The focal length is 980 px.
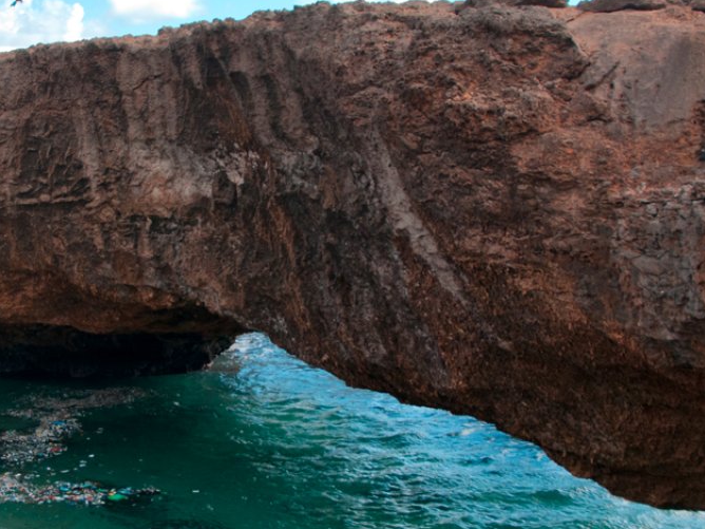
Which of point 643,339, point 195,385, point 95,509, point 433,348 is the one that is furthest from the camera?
point 195,385

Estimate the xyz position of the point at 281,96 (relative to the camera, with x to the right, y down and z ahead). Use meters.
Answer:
(-0.58, -1.36, 7.93)

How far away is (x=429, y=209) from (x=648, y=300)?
1617 millimetres

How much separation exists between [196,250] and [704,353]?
459 centimetres

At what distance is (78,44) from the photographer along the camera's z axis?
9.13 m

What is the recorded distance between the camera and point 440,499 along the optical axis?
32.9 feet

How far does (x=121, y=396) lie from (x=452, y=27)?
311 inches

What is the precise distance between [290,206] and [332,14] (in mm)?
1620

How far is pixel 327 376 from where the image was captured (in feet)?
49.9

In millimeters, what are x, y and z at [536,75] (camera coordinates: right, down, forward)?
(1186, -1239, 6562)

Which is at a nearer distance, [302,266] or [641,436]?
[641,436]

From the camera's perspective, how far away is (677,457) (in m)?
6.86

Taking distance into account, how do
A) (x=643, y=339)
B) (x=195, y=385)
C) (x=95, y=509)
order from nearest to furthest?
1. (x=643, y=339)
2. (x=95, y=509)
3. (x=195, y=385)

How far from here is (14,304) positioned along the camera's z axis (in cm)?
1052

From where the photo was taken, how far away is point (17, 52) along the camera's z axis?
9.59 metres

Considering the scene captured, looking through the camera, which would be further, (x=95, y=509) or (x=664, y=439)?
(x=95, y=509)

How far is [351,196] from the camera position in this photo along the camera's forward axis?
24.7ft

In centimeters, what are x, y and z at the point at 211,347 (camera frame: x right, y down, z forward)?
(-213, 125, 1470)

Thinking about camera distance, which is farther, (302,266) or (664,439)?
(302,266)

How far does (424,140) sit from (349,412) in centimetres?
690

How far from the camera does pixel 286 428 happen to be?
12.1 m

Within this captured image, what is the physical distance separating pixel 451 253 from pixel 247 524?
3.54 m

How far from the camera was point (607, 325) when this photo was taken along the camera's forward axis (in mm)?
6268
